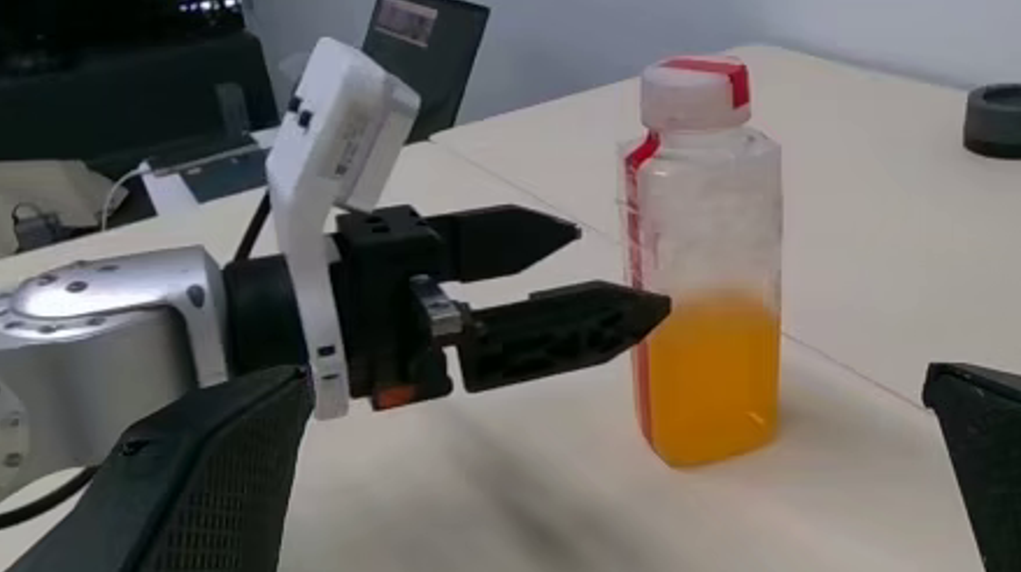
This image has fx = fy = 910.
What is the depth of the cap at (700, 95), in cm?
32.3
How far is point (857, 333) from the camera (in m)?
0.447
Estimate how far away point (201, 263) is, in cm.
26.1
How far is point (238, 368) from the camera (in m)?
0.269
